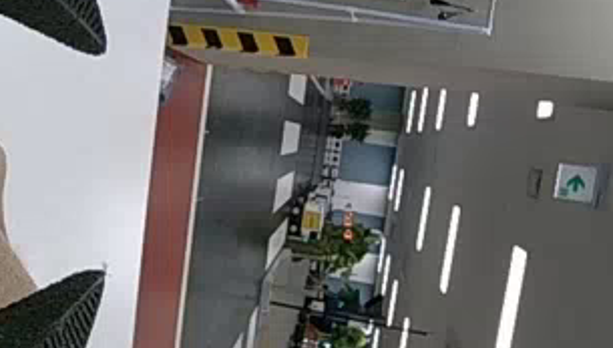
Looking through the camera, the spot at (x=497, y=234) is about 4.7 m away.
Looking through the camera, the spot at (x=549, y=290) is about 3.4 m away.
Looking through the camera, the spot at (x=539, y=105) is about 4.0 m away.
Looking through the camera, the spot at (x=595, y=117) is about 3.1 m away.
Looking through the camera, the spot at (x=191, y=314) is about 3.5 m away.
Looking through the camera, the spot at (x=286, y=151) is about 7.3 m away.
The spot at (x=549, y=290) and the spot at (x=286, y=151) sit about 4.6 m from each other.
